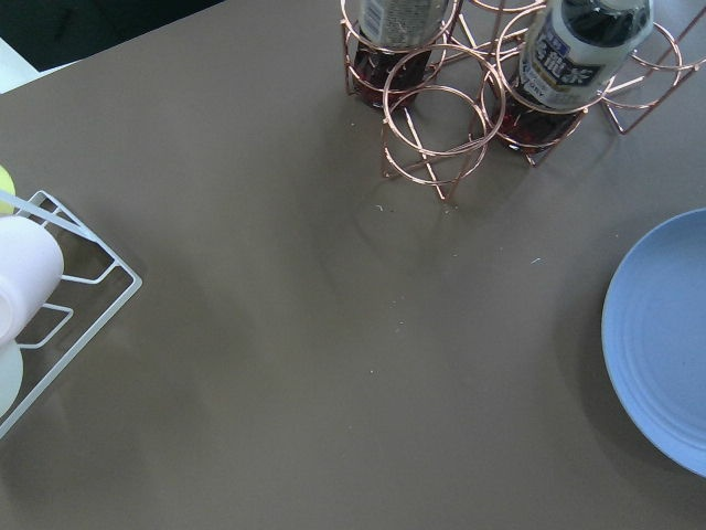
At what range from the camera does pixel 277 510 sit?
42.2 cm

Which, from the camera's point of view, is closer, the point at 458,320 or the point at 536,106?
the point at 536,106

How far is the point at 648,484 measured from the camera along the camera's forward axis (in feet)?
1.366

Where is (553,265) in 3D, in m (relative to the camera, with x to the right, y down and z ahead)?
(0.176, -0.002, 0.453)

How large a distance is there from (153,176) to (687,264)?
1.599ft

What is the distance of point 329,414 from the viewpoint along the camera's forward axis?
0.435 metres

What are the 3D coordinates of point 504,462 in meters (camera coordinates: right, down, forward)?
(0.125, 0.160, 0.423)

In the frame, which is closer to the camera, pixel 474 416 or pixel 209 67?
pixel 474 416

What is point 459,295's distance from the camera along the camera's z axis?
0.451m

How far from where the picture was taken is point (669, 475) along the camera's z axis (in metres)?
0.417

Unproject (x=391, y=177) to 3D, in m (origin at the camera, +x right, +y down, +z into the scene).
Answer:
(0.035, -0.084, 0.472)

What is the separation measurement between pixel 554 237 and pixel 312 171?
0.743ft

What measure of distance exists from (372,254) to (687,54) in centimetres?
35.9

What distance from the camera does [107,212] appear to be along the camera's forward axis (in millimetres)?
475

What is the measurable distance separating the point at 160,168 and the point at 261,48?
15.3cm

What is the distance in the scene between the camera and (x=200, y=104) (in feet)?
1.616

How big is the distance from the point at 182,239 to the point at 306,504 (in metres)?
0.254

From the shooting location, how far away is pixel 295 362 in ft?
1.458

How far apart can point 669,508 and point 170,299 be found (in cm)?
45.3

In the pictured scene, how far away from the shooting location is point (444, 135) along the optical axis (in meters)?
0.478

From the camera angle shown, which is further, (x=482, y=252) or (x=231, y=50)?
(x=231, y=50)

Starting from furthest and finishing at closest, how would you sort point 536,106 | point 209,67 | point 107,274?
point 209,67 → point 107,274 → point 536,106

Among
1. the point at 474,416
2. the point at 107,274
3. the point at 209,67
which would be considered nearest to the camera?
the point at 474,416
